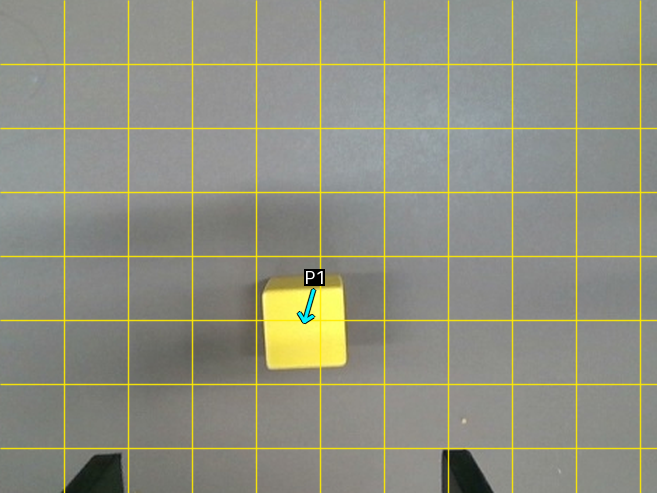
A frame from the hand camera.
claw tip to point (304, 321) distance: 17 cm.
